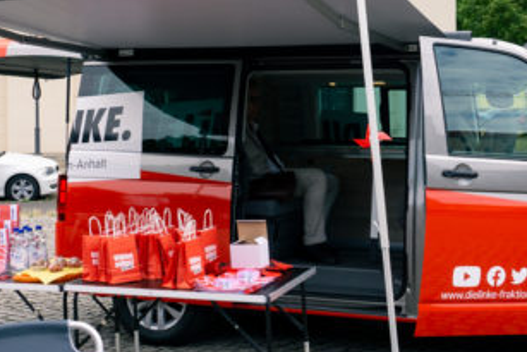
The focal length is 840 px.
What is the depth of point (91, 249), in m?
4.60
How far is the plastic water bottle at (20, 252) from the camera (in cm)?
484.2
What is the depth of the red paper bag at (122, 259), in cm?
455.9
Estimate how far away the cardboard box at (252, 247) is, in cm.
473.0
